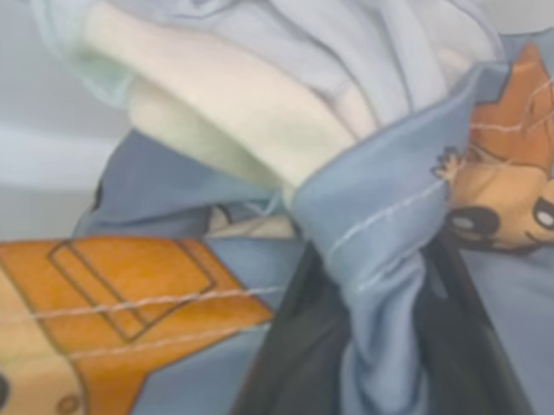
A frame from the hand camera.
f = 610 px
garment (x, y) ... (225, 104)
